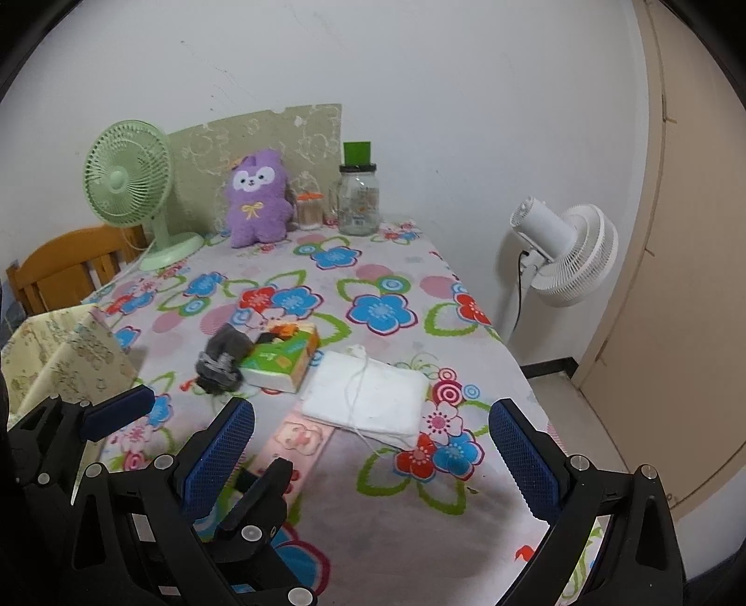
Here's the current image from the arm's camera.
Query: If you guide a person facing the camera toward the purple plush by clock directions, with 12 straight ahead, is it closer to 9 o'clock or 3 o'clock?
Result: 3 o'clock
Query: For a person standing where the camera is and facing the same way, which hand, left or right, is nearer to the purple plush?
Result: left
Query: If the arm's fingers were set just wide enough for the white cloth seen at (358, 392), would they be too wide for the purple plush?
Result: no
